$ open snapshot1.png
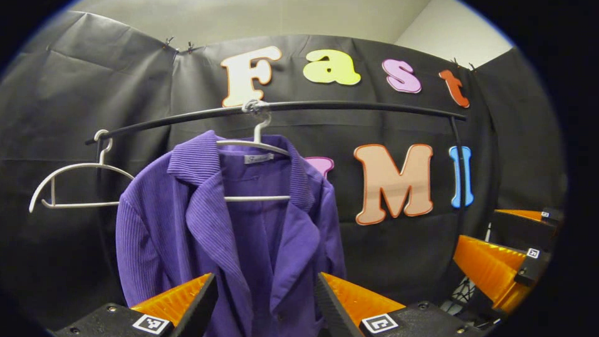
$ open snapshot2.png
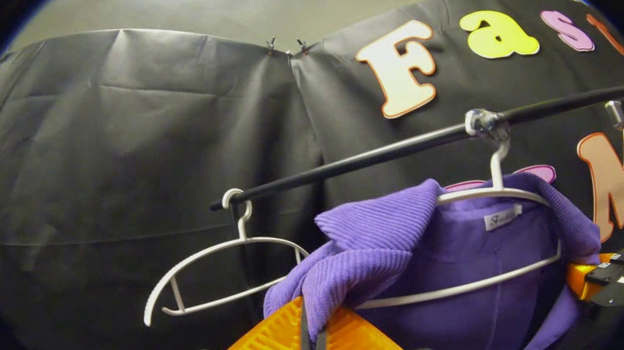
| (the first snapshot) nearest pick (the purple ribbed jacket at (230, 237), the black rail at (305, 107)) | purple ribbed jacket |
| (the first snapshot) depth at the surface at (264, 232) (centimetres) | 32.4 |
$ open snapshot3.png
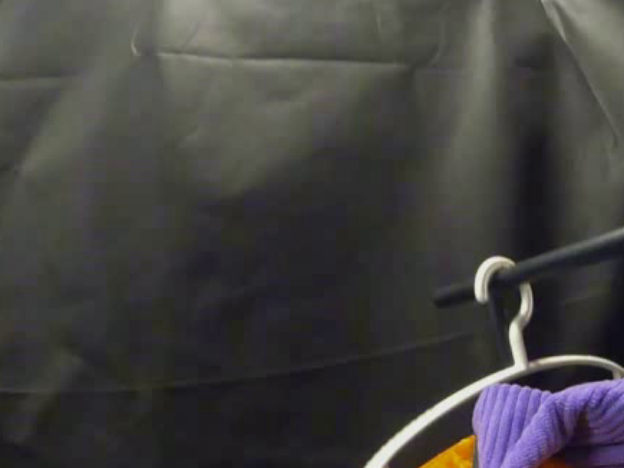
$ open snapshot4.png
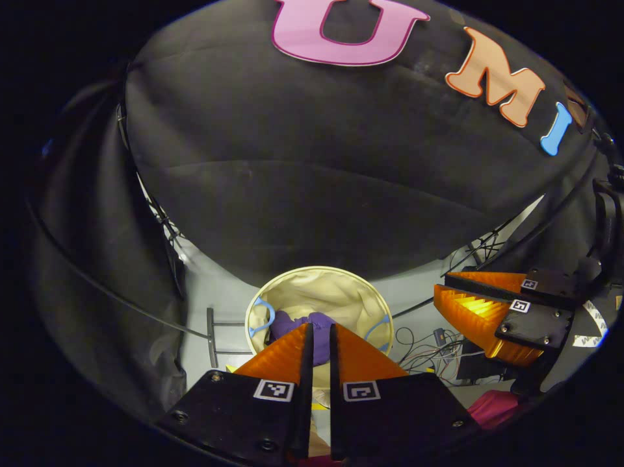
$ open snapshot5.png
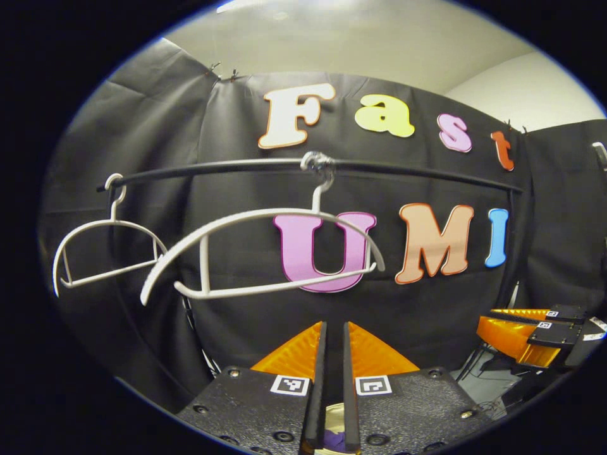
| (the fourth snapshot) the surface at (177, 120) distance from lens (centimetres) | 30.8 |
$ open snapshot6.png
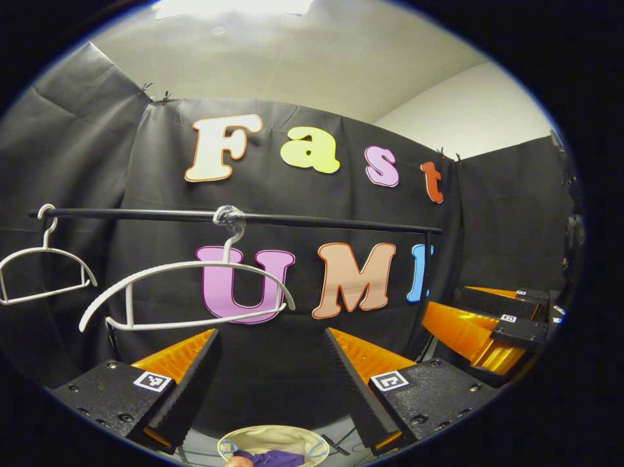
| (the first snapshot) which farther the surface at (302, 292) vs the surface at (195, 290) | surface at (302, 292) |
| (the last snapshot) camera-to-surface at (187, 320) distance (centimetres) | 53.0 |
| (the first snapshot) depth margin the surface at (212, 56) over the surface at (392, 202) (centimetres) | 12.9 |
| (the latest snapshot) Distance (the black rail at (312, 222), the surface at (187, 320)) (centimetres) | 56.5 |
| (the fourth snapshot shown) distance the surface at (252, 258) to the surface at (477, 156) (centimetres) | 76.3 |
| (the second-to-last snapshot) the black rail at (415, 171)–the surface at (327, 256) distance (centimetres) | 44.3 |
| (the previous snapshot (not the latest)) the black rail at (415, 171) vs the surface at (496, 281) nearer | black rail at (415, 171) |
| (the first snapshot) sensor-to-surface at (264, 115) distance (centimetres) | 32.8 |
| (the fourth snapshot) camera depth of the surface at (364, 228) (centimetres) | 57.2 |
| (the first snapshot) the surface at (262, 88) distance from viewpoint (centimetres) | 70.4 |
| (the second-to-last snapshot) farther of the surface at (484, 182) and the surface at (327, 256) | surface at (327, 256) |
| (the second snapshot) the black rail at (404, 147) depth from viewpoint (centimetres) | 23.2 |
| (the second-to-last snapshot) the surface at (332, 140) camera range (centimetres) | 60.1 |
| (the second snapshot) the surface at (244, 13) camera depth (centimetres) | 74.4 |
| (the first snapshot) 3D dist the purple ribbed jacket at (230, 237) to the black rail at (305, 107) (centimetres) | 25.8 |
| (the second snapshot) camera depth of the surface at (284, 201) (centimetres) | 61.7 |
